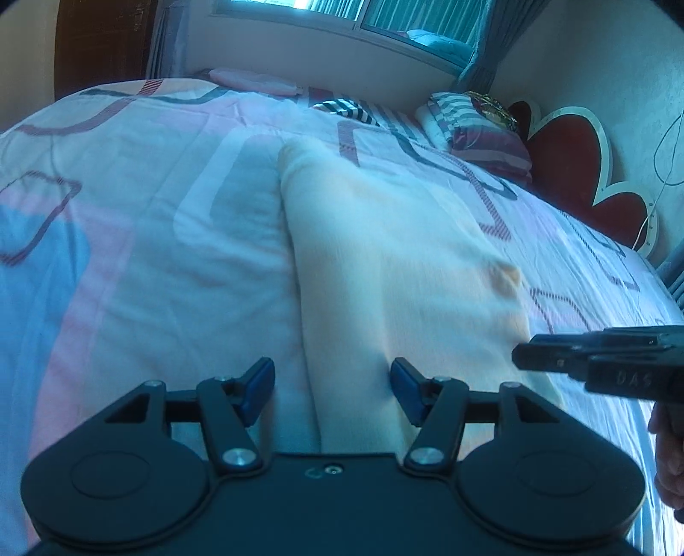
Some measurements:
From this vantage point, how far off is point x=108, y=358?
13.2cm.
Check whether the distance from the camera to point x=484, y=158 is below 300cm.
Yes.
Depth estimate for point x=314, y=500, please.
4.9cm.
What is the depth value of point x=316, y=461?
6.0cm.
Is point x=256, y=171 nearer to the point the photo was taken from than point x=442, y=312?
No.
